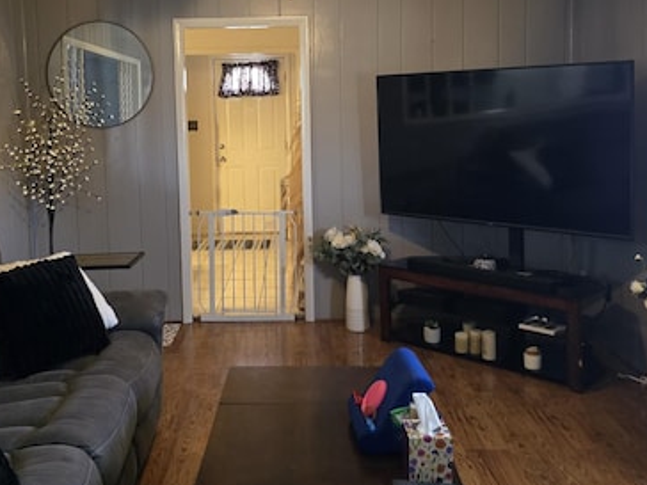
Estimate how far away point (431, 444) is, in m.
1.924
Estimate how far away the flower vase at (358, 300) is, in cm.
469.9
